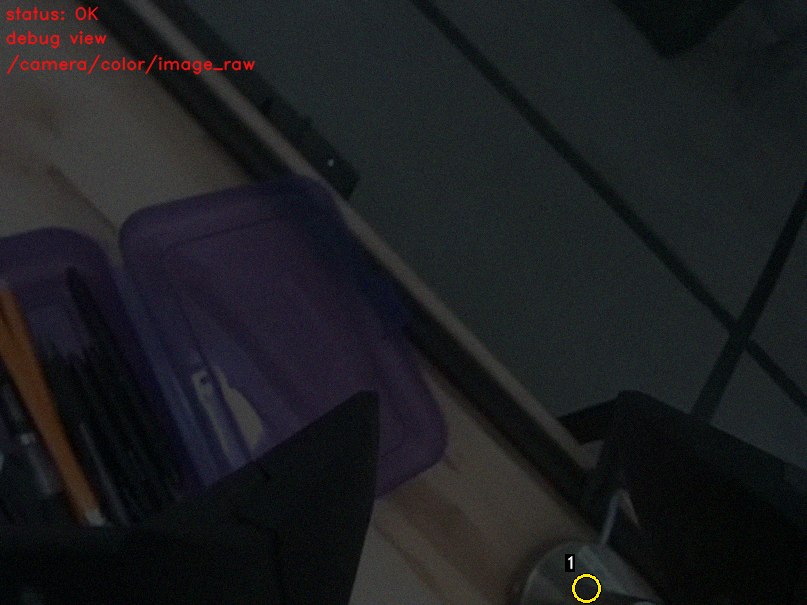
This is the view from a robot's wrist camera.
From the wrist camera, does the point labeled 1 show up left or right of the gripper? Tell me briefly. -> My answer: right.
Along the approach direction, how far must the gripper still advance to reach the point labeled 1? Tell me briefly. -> Looks like 7.5 inches.
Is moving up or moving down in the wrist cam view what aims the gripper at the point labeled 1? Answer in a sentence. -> Go down to aim at the point labeled 1.
